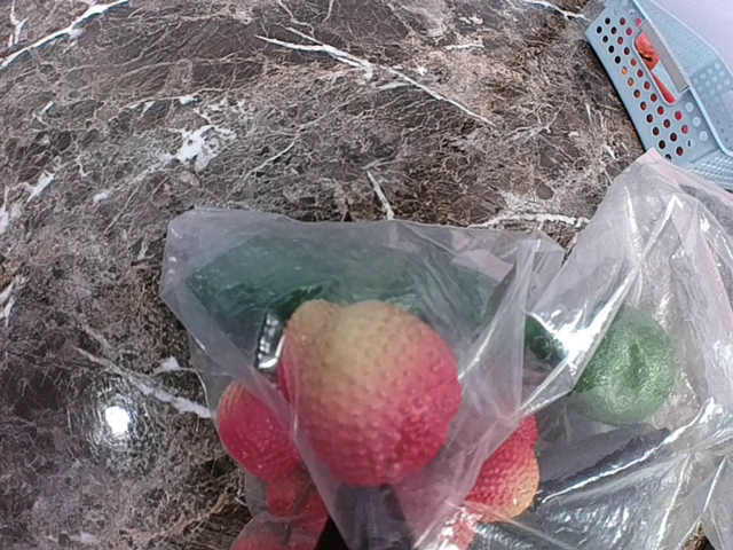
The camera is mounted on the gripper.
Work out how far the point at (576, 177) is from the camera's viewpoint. The camera is 257 mm from the point at (576, 177).
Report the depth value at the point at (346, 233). About 194 mm from the camera.
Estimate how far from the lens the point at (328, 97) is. 217 mm.
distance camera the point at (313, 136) 207 mm from the camera.
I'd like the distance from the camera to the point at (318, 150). Maybe 206 mm.
